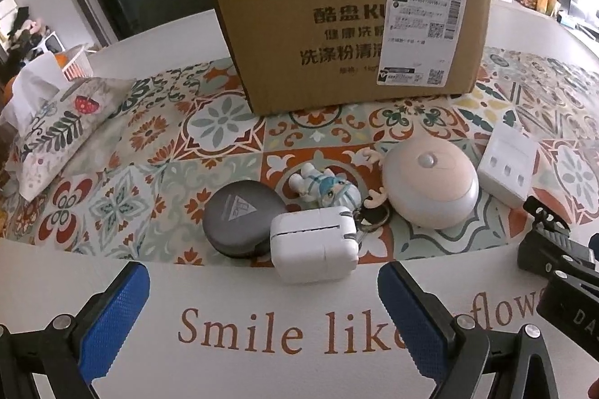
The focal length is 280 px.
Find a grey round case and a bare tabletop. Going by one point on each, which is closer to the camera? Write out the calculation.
Grey round case: pixel (241, 224), depth ~ 16.9 cm
Bare tabletop: pixel (248, 397), depth ~ 12.9 cm
Compare the depths: 12.9 < 16.9
Closer to the camera: bare tabletop
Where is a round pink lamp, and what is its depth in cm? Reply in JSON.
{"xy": [432, 185], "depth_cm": 14.8}
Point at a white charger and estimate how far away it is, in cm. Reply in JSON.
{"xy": [314, 243], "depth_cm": 13.1}
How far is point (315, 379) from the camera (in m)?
0.13
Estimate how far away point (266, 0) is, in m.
0.16
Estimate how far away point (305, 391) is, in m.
0.12
